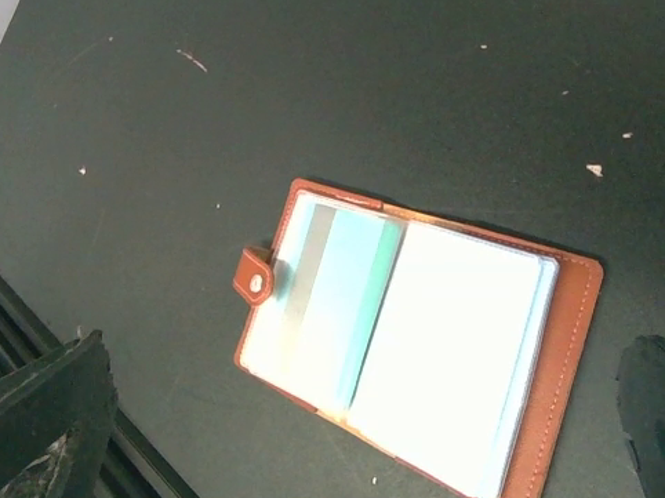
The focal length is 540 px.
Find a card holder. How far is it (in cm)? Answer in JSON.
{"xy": [569, 308], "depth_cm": 20.6}
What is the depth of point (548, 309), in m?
0.209
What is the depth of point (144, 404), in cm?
32.0
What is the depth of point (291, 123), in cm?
31.2
